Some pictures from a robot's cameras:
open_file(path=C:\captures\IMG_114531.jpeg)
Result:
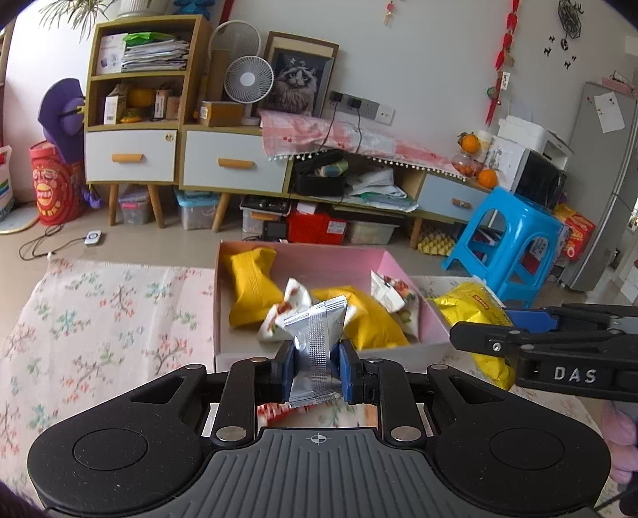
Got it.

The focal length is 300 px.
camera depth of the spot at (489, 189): 121.9 centimeters
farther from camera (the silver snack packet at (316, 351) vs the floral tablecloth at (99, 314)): the floral tablecloth
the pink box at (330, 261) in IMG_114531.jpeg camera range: 43.6 centimeters
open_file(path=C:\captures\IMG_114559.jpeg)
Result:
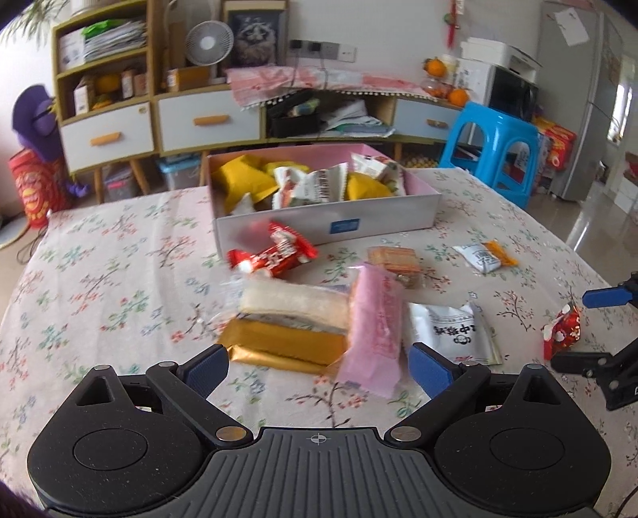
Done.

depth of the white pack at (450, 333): 19.7 centimeters
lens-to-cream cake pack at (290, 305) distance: 21.2 centimeters
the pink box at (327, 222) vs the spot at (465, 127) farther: the spot at (465, 127)
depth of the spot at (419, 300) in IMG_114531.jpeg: 36.8 centimeters
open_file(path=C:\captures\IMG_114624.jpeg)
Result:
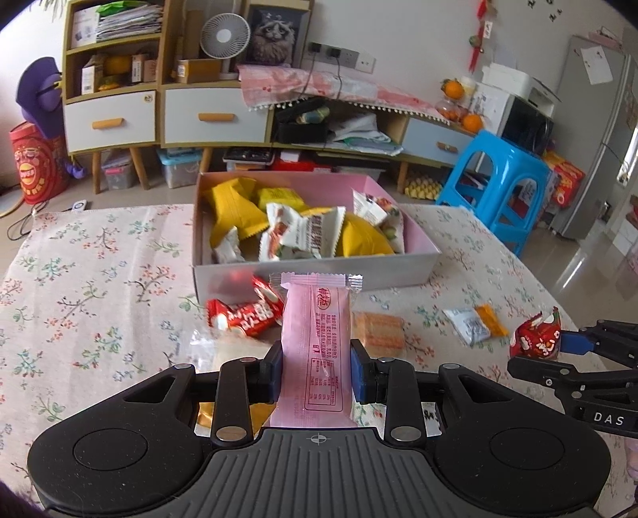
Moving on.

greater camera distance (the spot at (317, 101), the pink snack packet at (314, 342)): the spot at (317, 101)
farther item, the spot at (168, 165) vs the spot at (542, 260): the spot at (542, 260)
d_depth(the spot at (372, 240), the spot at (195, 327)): 7.3 centimeters
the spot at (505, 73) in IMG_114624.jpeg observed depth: 99.6 centimeters
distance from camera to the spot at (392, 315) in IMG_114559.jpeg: 19.9 centimeters
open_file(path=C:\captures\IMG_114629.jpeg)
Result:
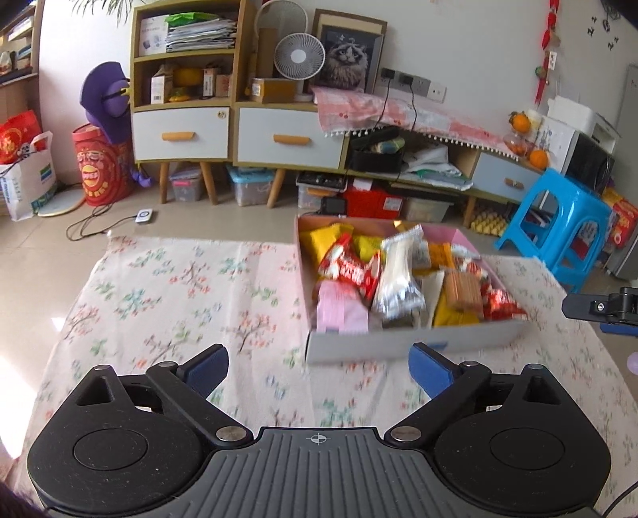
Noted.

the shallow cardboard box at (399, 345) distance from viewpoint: 26.0 centimeters
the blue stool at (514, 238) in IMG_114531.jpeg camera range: 92.4 centimeters
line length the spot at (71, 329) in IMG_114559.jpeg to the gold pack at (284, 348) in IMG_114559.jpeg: 19.4 centimeters
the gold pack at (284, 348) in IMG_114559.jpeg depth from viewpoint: 19.5 centimeters
